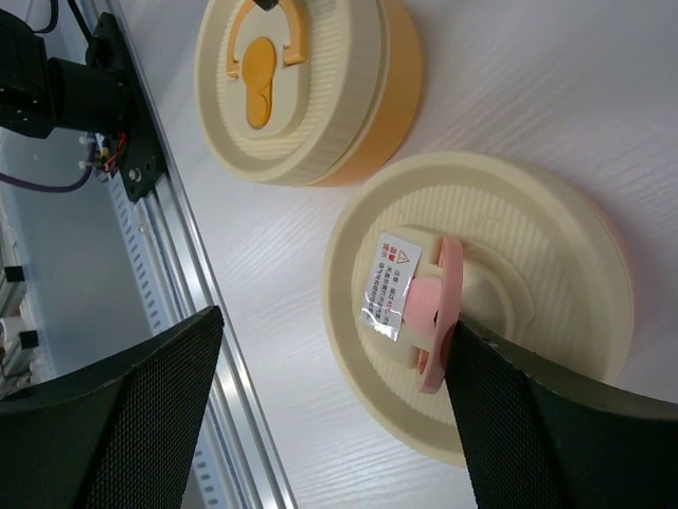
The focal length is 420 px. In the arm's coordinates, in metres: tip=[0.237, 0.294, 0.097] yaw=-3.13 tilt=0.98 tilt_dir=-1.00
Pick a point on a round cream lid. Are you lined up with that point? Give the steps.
Round cream lid: pixel (288, 74)
Spot straight below the gripper: (371, 302)
Error right in the picture ≈ -0.046 m
Error up in the picture ≈ 0.100 m
Picture right, in the arm's axes = (cos(yaw), sin(yaw)) = (cos(-3.13), sin(-3.13)) = (-1.000, -0.012)
Picture up, in the arm's axes = (-sin(yaw), cos(yaw)) = (0.012, -1.000)
Move = error right × picture right + error up × picture up = -0.046 × (-1.000, -0.012) + 0.100 × (0.012, -1.000) = (0.047, -0.099) m
Target = tip + move = (0.237, 0.294) + (0.047, -0.099) = (0.284, 0.195) m
Distance to move = √(0.047² + (-0.099)²) = 0.110 m
Lined up (within 0.02 m)? 0.110 ≥ 0.02, so no
